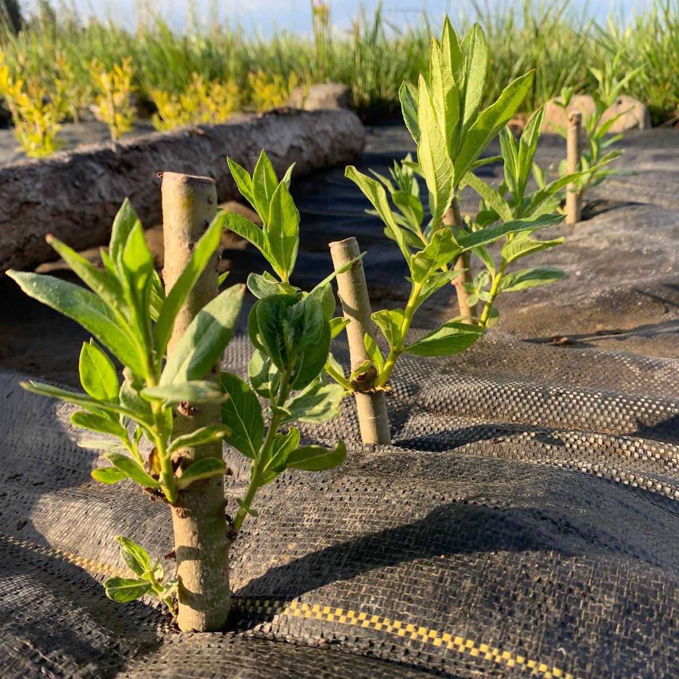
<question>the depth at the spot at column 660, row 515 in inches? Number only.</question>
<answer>19.5</answer>
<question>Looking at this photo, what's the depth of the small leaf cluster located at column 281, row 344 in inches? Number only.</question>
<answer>15.5</answer>
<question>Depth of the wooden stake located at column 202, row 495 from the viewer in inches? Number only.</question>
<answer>15.8</answer>
